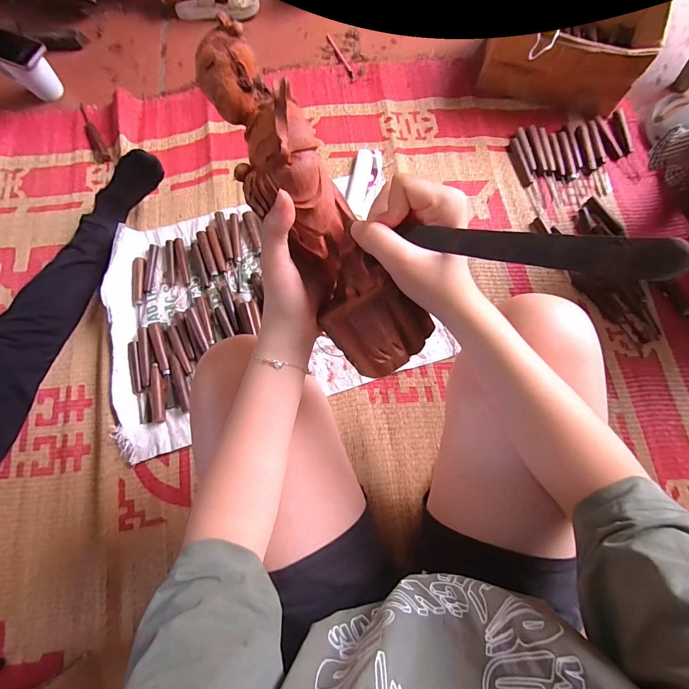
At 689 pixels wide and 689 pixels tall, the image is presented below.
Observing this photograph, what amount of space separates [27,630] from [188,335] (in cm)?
55.8

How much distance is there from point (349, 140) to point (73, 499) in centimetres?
94.8

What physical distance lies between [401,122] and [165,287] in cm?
67.0

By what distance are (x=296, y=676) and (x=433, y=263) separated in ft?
0.977

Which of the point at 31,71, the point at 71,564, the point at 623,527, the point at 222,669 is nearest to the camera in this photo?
the point at 222,669

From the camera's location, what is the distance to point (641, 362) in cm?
65.3

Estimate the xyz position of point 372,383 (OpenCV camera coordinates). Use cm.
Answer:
(5.6, 7.7, 66.8)

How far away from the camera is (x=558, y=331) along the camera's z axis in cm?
31.0

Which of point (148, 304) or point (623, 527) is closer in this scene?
point (623, 527)

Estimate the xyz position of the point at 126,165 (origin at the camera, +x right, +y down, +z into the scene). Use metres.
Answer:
(-0.428, -0.351, 0.660)

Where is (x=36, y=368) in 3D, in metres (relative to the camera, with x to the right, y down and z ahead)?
(-0.595, 0.047, 0.649)

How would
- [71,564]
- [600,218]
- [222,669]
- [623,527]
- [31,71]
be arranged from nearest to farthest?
[222,669] < [623,527] < [71,564] < [600,218] < [31,71]

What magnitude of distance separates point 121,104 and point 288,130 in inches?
35.71

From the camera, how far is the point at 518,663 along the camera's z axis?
0.223m

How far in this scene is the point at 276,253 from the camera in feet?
0.798

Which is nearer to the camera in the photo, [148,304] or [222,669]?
[222,669]

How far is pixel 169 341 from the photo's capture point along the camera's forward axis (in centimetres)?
68.1

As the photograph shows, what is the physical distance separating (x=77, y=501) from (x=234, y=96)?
0.730m

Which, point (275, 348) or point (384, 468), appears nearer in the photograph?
point (275, 348)

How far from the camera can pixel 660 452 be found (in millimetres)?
614

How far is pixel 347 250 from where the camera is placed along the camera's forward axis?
0.261 m

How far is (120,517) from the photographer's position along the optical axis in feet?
2.006

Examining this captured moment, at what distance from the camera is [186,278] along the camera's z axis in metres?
0.726
